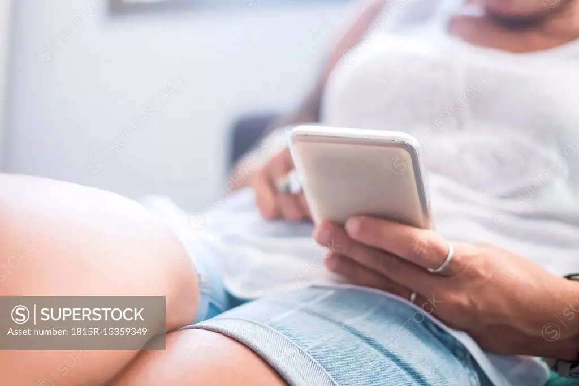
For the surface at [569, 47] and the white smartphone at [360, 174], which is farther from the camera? surface at [569, 47]
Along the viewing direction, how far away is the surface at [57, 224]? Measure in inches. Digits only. 12.5
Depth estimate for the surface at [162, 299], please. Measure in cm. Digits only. 32.7
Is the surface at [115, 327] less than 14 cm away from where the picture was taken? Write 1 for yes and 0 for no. 0
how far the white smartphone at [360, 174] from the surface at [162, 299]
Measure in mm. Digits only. 125
